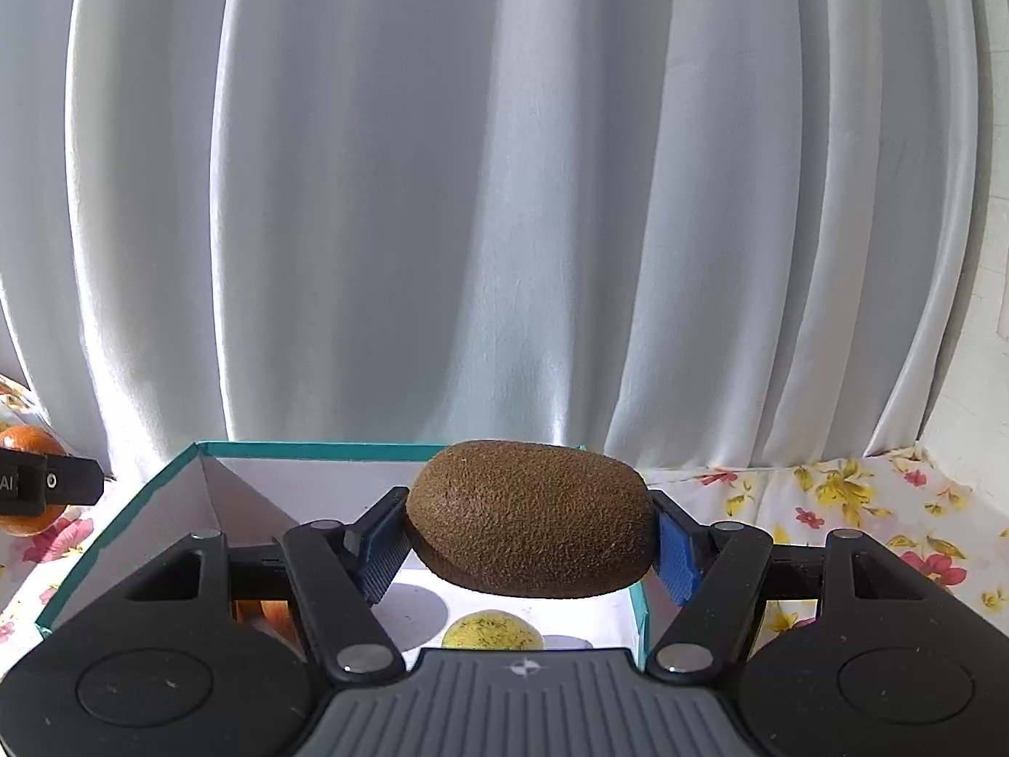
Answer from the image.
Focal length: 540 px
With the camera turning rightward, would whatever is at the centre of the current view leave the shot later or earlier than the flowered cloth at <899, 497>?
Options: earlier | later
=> earlier
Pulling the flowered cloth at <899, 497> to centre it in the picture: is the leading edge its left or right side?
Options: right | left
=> left
